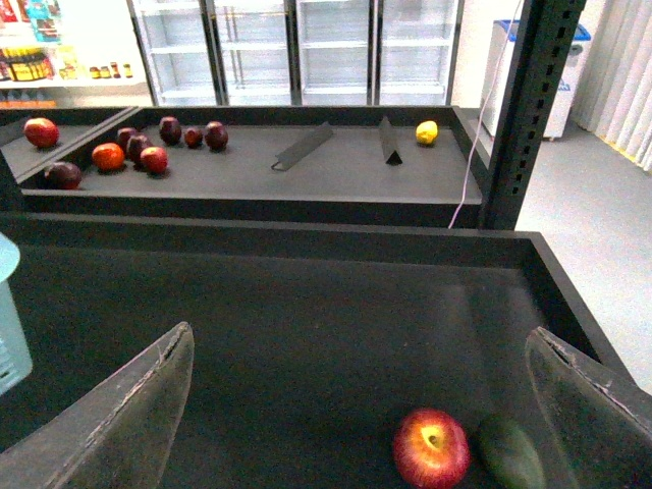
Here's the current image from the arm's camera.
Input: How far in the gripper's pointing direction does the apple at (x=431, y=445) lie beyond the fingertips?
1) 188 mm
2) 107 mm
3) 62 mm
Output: 1
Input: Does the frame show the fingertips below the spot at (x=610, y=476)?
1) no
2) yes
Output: 1
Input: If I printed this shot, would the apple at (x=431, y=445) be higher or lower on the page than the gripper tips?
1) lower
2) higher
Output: 1
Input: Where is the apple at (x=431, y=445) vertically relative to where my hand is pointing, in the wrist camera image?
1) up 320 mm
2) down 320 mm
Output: 2
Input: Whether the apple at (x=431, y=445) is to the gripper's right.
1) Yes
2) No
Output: 1
